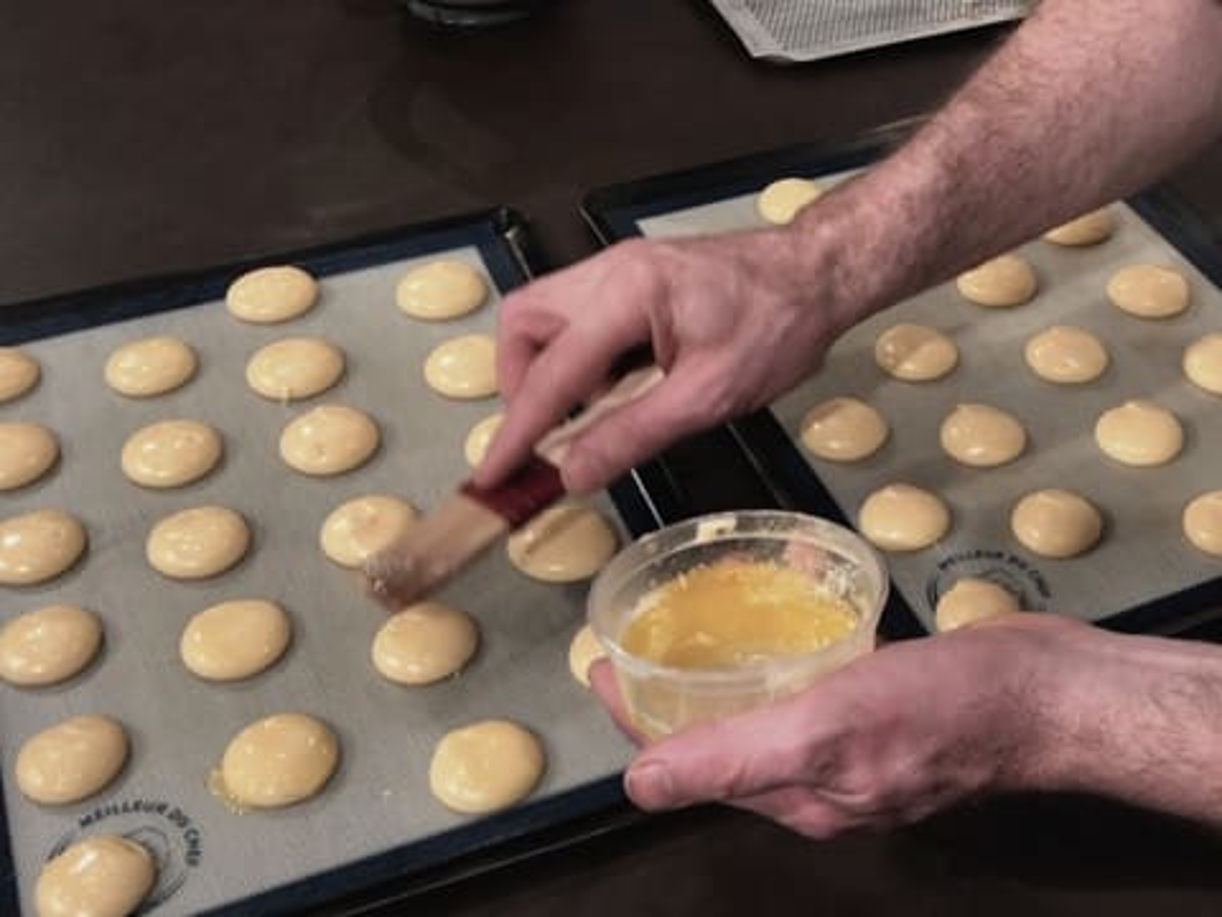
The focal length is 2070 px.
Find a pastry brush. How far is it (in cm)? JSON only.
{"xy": [487, 510], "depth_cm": 81.7}
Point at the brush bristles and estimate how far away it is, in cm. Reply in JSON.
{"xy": [431, 551], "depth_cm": 80.9}
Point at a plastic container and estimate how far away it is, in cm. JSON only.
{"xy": [744, 543], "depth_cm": 82.8}
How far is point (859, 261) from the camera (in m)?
0.90
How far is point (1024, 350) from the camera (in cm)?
106.8
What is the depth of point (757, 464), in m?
0.99
